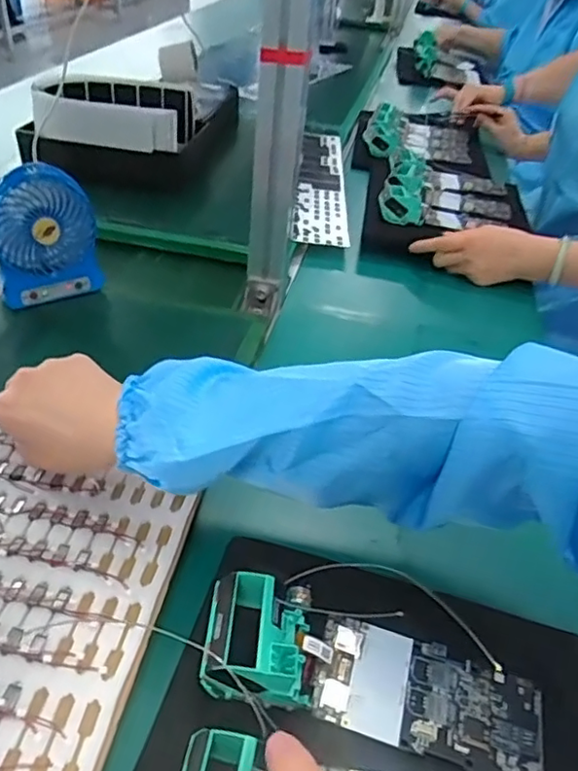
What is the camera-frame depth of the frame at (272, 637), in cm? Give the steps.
Edge pixels: (267, 575), (267, 707)
Real size across the line of sight ≈ 7.8 cm
Size in pixels = 707 − 575 = 132 px
Focal length ≈ 600 px
Depth = focal length × real size / size in pixels = 600 × 7.8 / 132 = 35.5 cm
